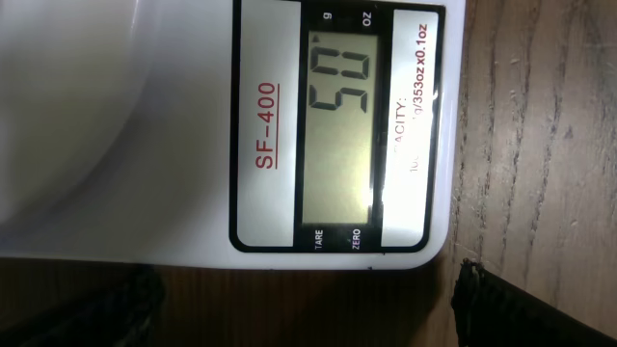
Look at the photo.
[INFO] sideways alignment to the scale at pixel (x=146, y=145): 4.4 centimetres left
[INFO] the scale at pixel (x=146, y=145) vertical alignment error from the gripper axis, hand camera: 4.2 centimetres up
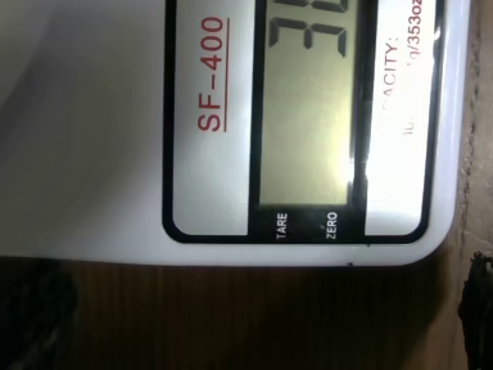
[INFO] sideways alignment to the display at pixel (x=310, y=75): 0.9 centimetres right
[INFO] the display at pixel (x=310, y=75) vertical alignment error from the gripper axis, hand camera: 4.6 centimetres up
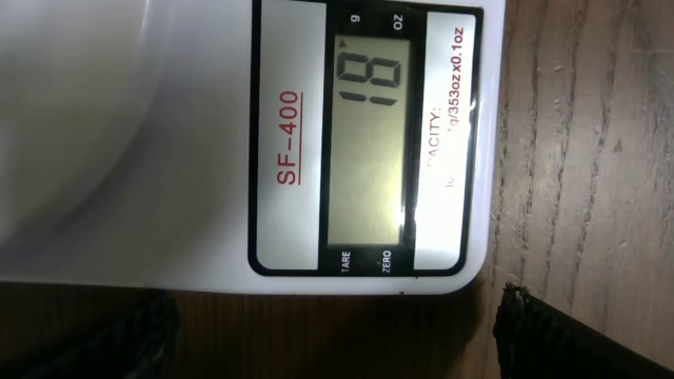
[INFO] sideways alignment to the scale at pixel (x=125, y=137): 4.8 centimetres left
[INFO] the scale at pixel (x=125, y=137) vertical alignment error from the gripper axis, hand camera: 4.9 centimetres up
